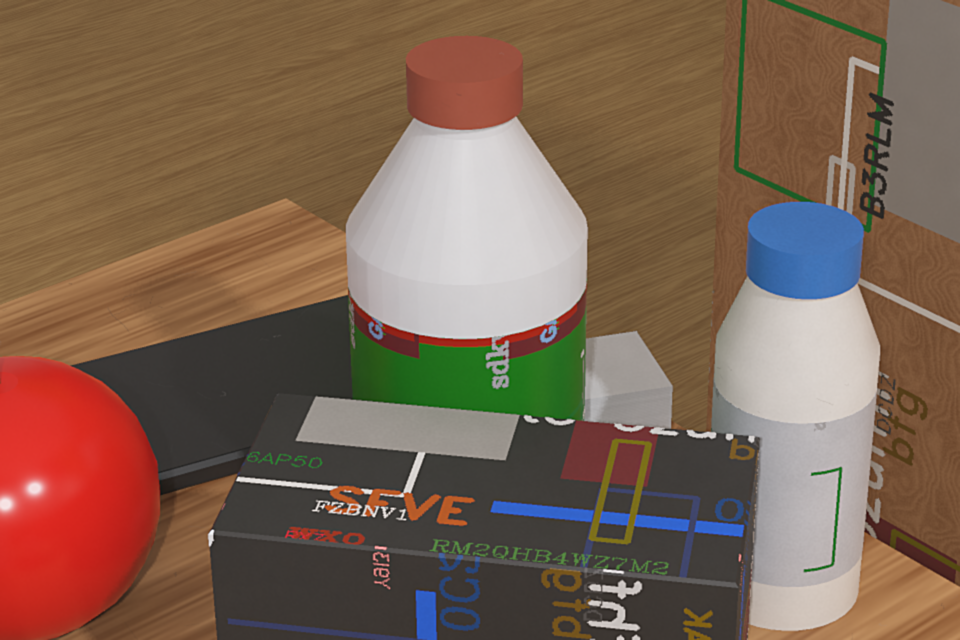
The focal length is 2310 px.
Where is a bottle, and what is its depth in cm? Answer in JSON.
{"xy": [802, 408], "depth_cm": 60.5}
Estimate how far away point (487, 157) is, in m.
0.59
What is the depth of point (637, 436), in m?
0.59
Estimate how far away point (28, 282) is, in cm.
251.9
